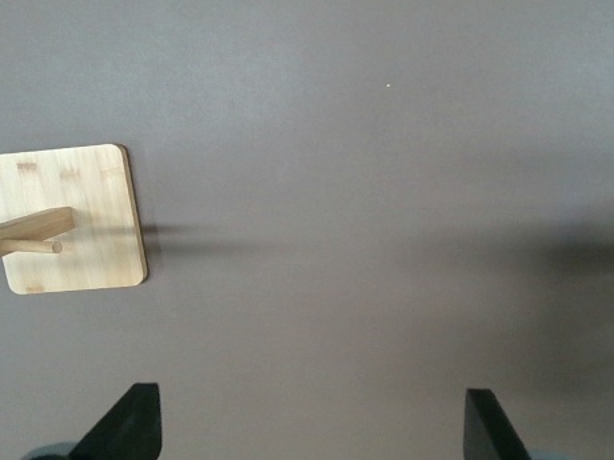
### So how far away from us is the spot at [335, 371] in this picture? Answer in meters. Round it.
0.60 m

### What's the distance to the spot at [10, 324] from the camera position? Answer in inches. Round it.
25 in

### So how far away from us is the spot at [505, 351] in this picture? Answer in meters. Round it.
0.58 m

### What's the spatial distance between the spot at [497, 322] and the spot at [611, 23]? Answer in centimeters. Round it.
33 cm

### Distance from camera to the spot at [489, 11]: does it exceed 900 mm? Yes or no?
No

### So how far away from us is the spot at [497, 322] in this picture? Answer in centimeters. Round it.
57 cm

